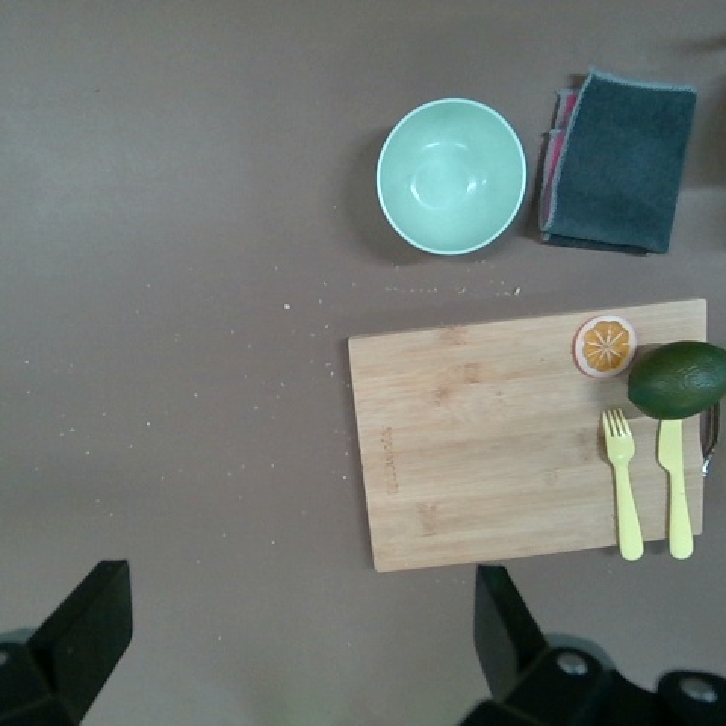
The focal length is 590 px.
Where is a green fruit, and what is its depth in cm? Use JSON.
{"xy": [684, 377], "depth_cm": 48.2}
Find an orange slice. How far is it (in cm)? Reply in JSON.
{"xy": [607, 341], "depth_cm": 52.9}
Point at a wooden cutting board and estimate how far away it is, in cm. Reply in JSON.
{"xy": [483, 449], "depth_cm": 55.4}
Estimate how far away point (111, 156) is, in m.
0.510
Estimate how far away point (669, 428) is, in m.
0.547
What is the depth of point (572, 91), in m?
0.498
